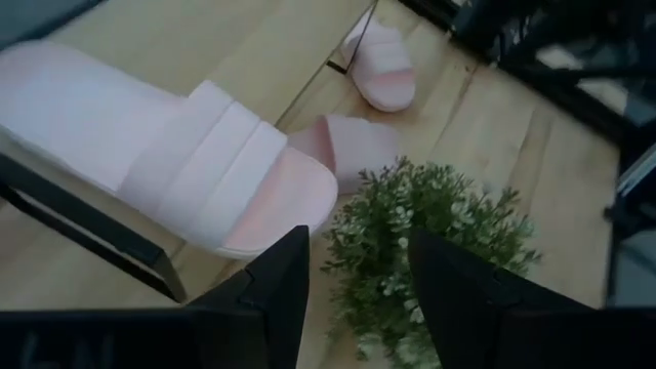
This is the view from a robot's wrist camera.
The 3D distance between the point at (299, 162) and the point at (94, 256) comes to 0.256m.
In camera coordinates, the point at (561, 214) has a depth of 0.546m.
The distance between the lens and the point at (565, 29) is 0.324m.
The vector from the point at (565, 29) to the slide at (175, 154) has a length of 0.375m.
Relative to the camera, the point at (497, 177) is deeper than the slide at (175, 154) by 0.339m.
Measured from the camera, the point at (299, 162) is 0.253m away.
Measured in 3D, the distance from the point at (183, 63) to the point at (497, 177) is 0.483m.
